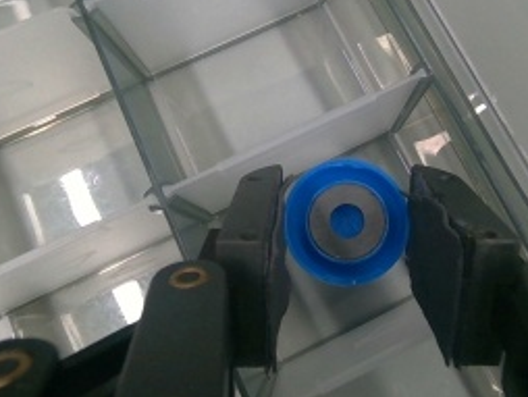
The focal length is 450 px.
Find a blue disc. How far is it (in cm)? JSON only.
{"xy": [366, 225], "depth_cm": 8.8}
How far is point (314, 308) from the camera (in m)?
0.13
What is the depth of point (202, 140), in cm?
13.8
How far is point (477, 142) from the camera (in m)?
0.14
